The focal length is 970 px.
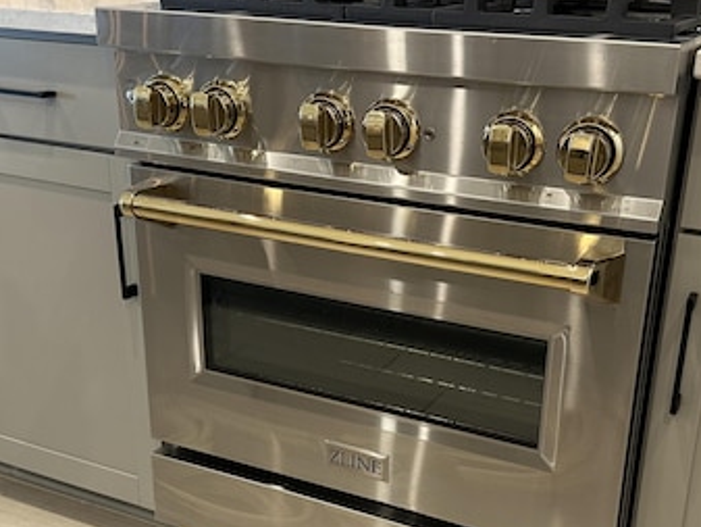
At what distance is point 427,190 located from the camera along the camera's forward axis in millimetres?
1265

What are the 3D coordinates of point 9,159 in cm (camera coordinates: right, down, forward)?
(-57, -17, 166)

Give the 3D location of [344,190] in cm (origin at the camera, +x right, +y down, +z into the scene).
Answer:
(-1, -10, 134)

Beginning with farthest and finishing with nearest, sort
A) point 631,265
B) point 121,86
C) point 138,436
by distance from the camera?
point 138,436, point 121,86, point 631,265

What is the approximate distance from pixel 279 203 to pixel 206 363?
0.32 m

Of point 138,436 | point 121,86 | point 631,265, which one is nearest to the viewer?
point 631,265

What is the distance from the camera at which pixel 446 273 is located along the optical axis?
1.28m

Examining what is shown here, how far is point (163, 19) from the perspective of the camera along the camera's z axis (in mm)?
1382

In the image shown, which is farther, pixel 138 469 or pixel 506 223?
pixel 138 469

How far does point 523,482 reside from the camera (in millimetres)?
1317

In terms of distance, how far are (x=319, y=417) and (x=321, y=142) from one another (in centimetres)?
43

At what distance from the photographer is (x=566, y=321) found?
122cm

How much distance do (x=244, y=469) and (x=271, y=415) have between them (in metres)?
0.16

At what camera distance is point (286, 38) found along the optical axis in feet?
4.24

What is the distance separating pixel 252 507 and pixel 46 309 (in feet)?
1.68

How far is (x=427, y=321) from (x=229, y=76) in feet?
1.43

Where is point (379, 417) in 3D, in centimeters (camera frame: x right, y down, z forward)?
(4, 23, 141)

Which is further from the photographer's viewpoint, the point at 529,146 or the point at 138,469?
the point at 138,469

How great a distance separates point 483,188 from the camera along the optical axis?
123 centimetres

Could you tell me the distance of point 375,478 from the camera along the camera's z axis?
144cm

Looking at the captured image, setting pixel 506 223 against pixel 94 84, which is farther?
pixel 94 84

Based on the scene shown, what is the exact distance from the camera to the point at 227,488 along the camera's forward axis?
1.61 meters

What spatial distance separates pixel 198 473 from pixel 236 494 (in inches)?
3.1
